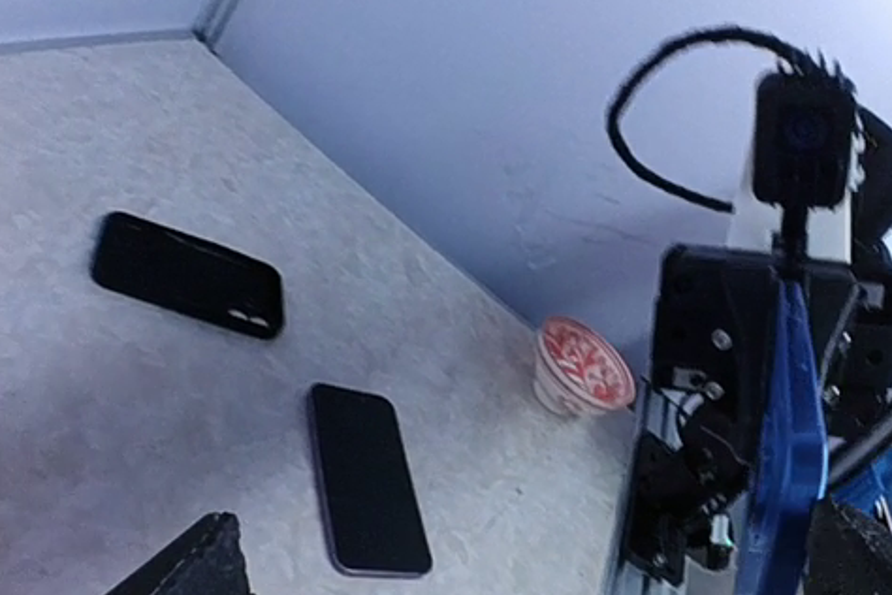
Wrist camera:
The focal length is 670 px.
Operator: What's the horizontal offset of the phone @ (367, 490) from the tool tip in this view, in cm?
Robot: My estimate is 10 cm to the left.
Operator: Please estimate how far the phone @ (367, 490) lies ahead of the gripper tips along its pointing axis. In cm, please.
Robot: The phone @ (367, 490) is 23 cm ahead.
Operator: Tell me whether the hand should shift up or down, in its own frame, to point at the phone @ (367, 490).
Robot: It's down in the gripper's frame.
